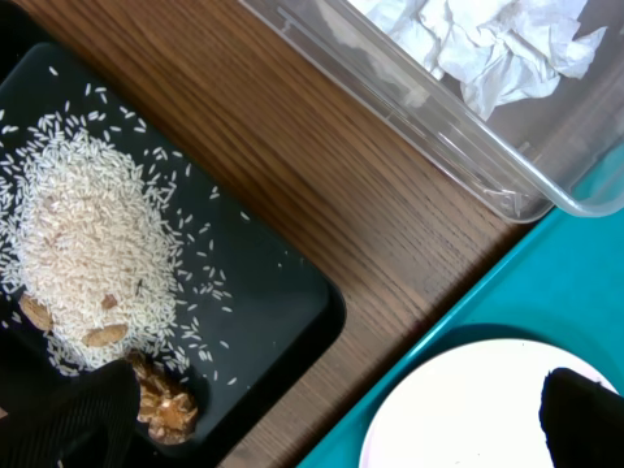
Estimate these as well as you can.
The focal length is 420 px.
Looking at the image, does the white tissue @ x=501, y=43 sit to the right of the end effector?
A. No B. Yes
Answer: B. Yes
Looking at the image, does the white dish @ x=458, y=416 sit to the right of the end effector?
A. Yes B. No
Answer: A. Yes
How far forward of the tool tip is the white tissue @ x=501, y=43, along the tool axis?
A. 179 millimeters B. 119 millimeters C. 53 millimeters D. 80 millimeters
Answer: A. 179 millimeters
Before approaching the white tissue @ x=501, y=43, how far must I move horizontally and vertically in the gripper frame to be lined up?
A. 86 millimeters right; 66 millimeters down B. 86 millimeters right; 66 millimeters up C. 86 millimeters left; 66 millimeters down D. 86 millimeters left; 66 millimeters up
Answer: B. 86 millimeters right; 66 millimeters up
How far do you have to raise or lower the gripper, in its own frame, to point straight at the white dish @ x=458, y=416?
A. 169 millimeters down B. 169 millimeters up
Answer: A. 169 millimeters down
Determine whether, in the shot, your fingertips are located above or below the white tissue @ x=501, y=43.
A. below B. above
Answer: A. below
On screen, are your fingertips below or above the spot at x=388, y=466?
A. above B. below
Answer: A. above
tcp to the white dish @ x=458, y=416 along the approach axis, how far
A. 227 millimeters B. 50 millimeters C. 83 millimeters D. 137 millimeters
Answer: D. 137 millimeters
